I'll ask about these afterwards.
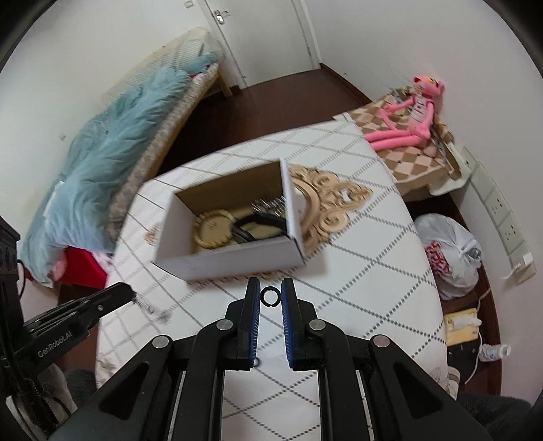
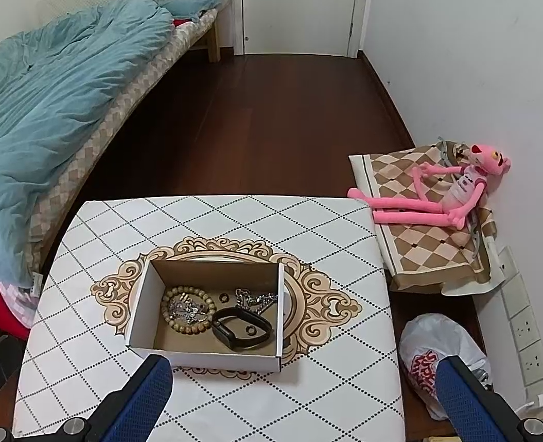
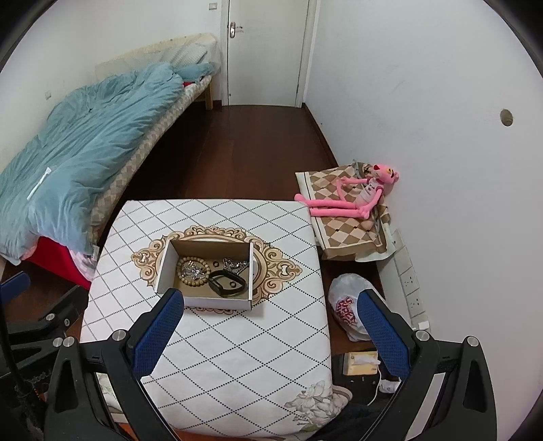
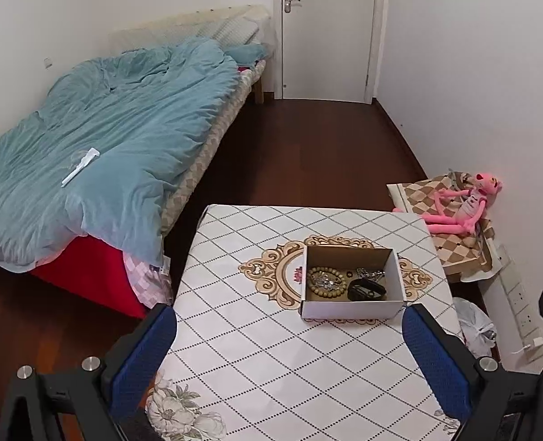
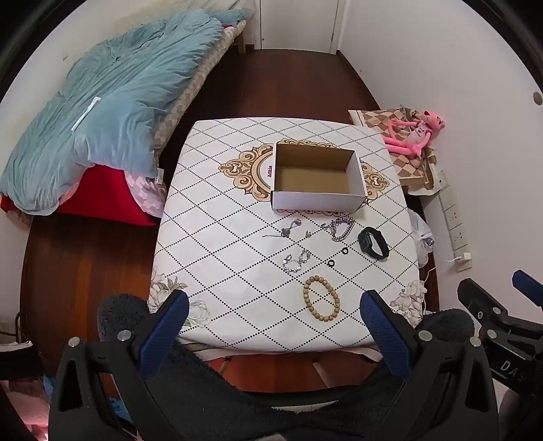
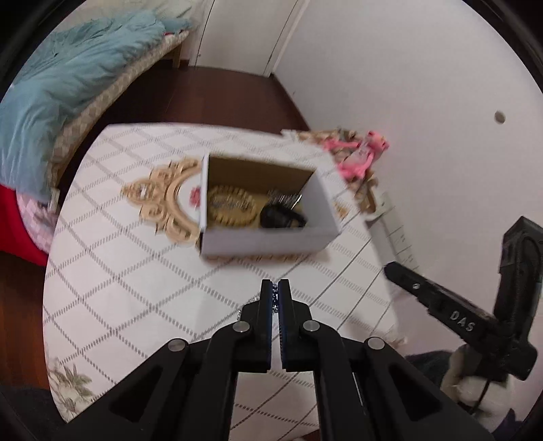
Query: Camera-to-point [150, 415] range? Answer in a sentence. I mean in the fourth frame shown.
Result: That's 34.1 cm.
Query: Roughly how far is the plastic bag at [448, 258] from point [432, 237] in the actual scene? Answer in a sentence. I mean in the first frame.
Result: It comes to 10.1 cm.
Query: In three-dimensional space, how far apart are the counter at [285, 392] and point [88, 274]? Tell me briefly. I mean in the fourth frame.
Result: Somewhere around 64.4 cm.
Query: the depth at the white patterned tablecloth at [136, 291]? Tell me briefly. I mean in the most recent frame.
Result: Estimated at 20.3 cm.
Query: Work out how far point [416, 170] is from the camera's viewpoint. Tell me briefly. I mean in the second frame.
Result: Somewhere near 86.5 cm.
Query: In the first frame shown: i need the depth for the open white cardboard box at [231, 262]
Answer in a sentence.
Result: It's about 23.0 cm away.
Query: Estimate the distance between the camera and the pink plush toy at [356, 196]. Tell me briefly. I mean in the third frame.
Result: Roughly 85.8 cm from the viewpoint.
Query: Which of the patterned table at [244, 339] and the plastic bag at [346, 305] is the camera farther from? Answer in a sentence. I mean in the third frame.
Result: The plastic bag is further away.
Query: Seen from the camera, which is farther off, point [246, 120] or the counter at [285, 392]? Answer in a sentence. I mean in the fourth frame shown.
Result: It's point [246, 120].
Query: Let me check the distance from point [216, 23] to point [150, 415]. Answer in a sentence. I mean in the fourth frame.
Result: It's about 246.0 cm.
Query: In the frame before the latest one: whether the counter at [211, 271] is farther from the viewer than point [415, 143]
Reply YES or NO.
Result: NO
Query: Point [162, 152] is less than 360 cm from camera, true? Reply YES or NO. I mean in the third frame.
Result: YES
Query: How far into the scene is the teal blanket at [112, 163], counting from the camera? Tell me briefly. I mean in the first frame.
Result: Roughly 50.5 cm.
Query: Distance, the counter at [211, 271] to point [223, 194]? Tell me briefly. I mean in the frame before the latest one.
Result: roughly 16.6 cm
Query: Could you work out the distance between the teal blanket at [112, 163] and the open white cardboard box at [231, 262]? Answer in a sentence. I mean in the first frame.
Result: My estimate is 59.5 cm.
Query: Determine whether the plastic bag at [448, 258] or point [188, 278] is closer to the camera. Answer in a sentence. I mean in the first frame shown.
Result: The closer one is point [188, 278].
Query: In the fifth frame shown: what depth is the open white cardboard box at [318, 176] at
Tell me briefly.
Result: Somewhere near 45.3 cm.
